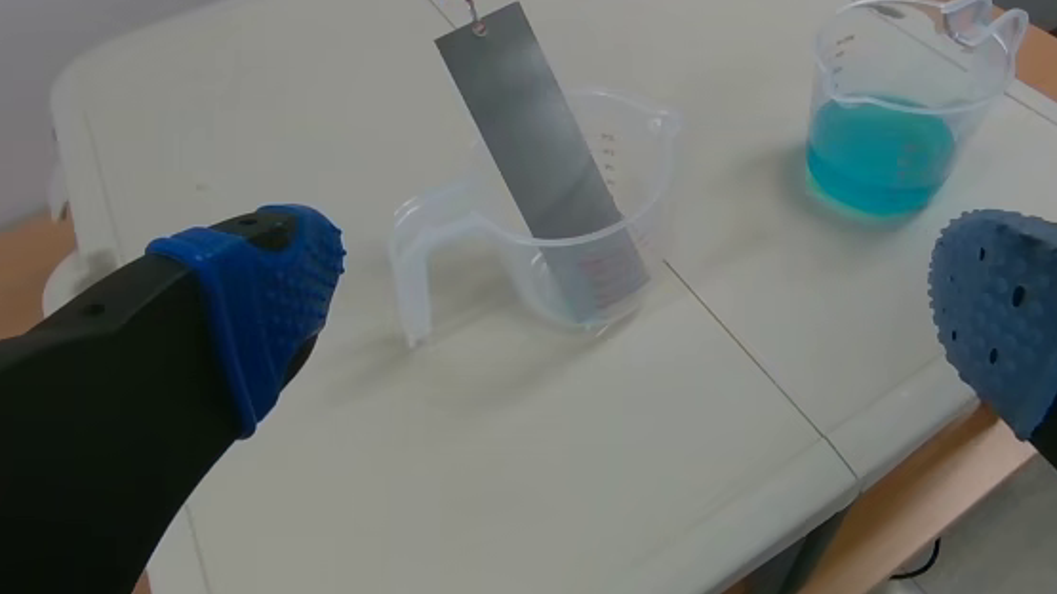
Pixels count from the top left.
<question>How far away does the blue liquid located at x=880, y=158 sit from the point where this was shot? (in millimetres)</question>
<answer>375mm</answer>
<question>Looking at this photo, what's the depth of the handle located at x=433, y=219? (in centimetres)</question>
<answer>33.0cm</answer>
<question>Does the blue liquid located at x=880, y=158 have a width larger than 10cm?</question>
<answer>Nope</answer>
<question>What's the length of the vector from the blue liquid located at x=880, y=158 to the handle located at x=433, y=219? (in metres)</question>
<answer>0.223m</answer>
